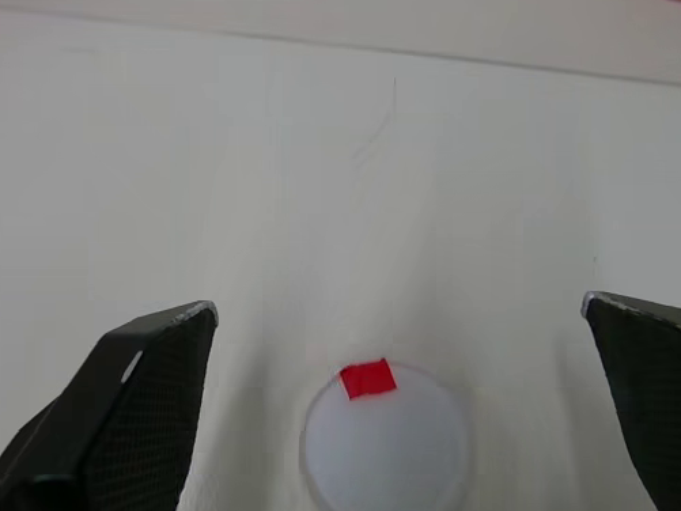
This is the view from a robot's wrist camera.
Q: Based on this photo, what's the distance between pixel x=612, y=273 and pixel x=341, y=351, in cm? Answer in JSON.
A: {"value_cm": 7.3}
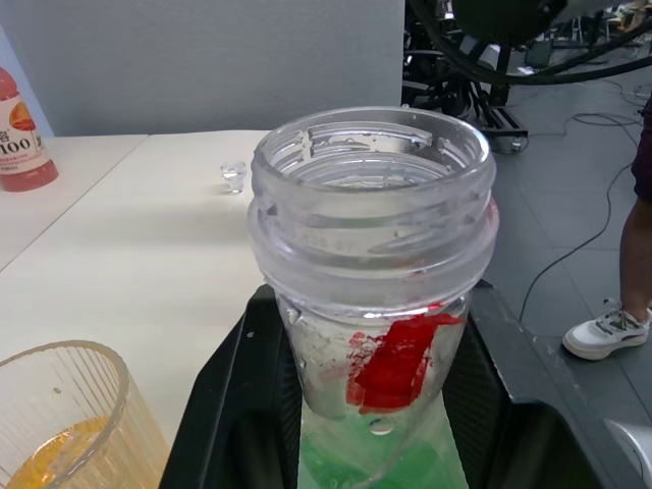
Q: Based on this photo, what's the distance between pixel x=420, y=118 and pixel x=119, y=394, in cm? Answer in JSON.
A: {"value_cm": 14.2}
